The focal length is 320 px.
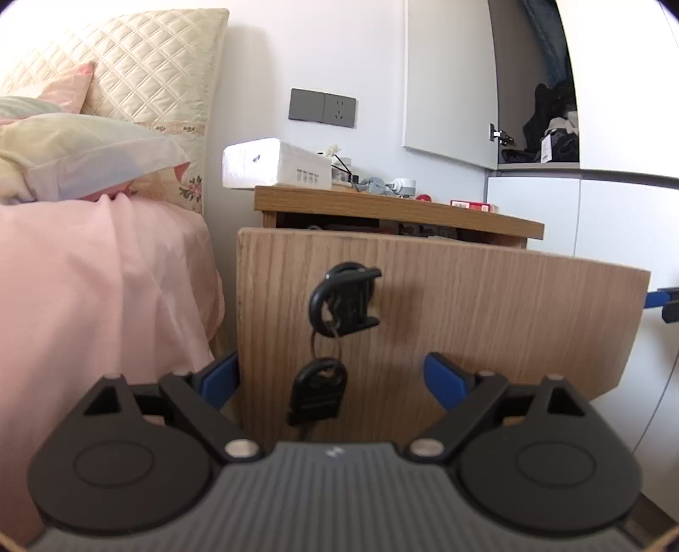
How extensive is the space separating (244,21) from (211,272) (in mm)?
686

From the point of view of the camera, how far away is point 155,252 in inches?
8.30

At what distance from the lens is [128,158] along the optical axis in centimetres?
28.6

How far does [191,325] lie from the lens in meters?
0.257

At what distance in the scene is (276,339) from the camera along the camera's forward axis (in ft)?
0.412

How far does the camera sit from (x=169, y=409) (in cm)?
7.6

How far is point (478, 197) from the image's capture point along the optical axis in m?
0.923

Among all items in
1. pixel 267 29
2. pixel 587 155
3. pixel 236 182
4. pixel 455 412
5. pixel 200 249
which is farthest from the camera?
pixel 267 29

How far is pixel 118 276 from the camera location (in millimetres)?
124

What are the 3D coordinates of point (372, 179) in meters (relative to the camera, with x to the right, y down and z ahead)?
(0.083, -0.245, 0.717)

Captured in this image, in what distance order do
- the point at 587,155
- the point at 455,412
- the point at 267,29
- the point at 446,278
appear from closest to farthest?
the point at 455,412
the point at 446,278
the point at 587,155
the point at 267,29

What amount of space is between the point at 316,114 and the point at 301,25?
28.3 cm

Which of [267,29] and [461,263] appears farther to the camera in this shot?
[267,29]

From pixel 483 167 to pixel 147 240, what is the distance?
3.185 feet

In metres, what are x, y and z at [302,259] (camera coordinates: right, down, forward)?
(-0.014, -0.009, 0.121)

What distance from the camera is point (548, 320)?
15.8cm

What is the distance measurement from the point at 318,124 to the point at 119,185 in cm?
56.5

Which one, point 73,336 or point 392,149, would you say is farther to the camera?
point 392,149

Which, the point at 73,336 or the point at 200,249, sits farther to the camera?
the point at 200,249

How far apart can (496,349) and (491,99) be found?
1.022 metres

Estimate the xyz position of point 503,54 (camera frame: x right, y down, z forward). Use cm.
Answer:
(59.7, -82.1, 78.6)

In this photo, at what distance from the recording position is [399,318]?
0.445 ft

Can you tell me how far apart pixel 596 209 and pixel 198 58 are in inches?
37.92
